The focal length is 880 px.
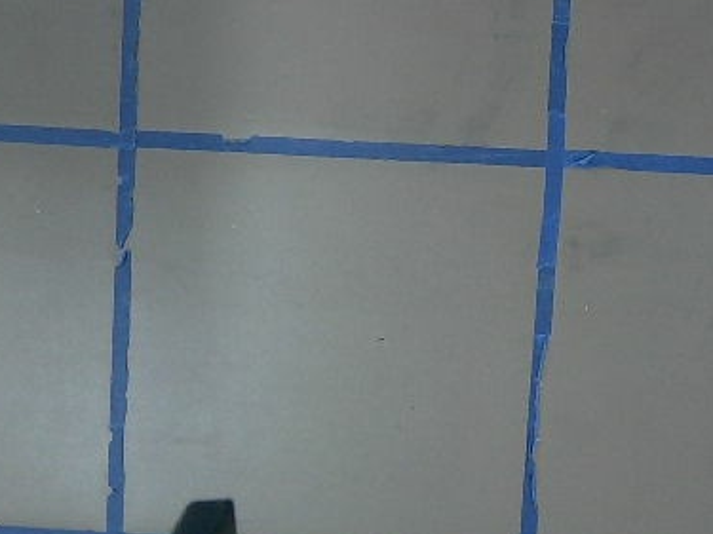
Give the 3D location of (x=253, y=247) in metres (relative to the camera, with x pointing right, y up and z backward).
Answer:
(-0.058, 0.011, -0.513)

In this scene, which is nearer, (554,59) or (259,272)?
(554,59)

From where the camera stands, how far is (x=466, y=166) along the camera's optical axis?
49.4 cm

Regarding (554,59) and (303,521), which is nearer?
(554,59)

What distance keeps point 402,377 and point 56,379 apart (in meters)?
0.20

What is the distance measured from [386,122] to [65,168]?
0.608 ft

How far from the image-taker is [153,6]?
1.634 feet

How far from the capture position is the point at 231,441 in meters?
0.53

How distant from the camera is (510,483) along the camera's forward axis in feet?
1.70

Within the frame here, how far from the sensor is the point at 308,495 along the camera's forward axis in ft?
1.75

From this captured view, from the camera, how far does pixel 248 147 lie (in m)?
0.51

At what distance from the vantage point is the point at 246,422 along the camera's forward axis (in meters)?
0.53

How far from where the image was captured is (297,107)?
49.9 centimetres

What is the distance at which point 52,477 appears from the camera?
54.6 cm

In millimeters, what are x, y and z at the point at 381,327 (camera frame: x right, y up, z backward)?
(15, -35, -513)

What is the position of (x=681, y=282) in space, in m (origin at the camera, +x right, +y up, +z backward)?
(0.185, -0.009, -0.492)

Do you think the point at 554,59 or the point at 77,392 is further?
the point at 77,392

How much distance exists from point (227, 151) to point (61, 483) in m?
0.22

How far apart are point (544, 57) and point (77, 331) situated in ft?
1.02

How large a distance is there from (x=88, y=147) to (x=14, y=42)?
0.07m

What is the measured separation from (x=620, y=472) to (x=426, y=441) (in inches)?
4.49
